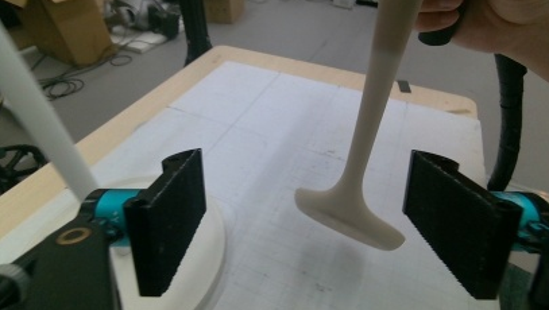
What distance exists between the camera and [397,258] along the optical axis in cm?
31.4

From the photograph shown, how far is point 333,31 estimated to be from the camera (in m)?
2.35

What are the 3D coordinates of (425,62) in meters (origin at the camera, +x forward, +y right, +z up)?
(2.031, 1.059, 0.648)

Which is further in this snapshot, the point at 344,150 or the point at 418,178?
the point at 344,150

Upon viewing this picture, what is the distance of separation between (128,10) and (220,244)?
2.38 meters

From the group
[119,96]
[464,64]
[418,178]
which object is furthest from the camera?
[464,64]

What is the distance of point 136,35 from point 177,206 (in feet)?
8.21

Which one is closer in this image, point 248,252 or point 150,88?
point 248,252

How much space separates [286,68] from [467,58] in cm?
204.9

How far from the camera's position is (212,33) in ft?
7.59

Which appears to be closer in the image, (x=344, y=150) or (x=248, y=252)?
(x=248, y=252)

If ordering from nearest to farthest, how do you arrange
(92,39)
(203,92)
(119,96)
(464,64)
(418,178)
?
(418,178) < (203,92) < (119,96) < (92,39) < (464,64)

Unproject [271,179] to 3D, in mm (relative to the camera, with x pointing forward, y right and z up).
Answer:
(393, -4, -33)

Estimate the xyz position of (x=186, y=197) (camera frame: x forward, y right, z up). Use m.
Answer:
(0.088, -0.026, -0.013)

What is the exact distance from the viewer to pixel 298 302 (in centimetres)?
28.1

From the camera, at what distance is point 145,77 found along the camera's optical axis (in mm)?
1826

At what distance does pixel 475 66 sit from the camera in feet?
6.52

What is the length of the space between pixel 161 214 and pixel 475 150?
1.625 ft

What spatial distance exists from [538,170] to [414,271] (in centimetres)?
137.5

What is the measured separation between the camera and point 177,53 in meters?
2.07

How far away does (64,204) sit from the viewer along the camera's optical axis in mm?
361

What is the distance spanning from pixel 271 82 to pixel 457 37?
1.255 ft

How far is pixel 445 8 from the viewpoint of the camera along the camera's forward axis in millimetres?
200
